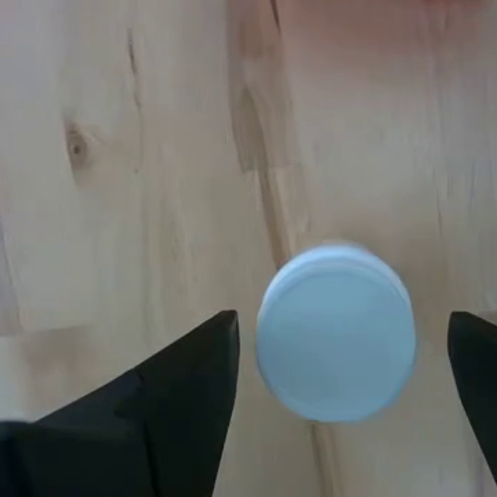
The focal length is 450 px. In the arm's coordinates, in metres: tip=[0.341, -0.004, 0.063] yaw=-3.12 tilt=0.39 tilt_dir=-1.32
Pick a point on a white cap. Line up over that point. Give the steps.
White cap: pixel (336, 319)
Where the gripper would land: (346, 330)
Error right in the picture ≈ -0.002 m
Error up in the picture ≈ 0.004 m
Picture right, in the arm's axes = (cos(yaw), sin(yaw)) = (cos(-3.12), sin(-3.12)) = (-1.000, -0.022)
Picture up, in the arm's axes = (-sin(yaw), cos(yaw)) = (0.022, -1.000)
Move = error right × picture right + error up × picture up = -0.002 × (-1.000, -0.022) + 0.004 × (0.022, -1.000) = (0.002, -0.004) m
New position = tip + move = (0.341, -0.004) + (0.002, -0.004) = (0.343, -0.008) m
Distance to move = √(0.002² + (-0.004)²) = 0.004 m
Lined up already (within 0.02 m)? 0.004 < 0.02, so yes
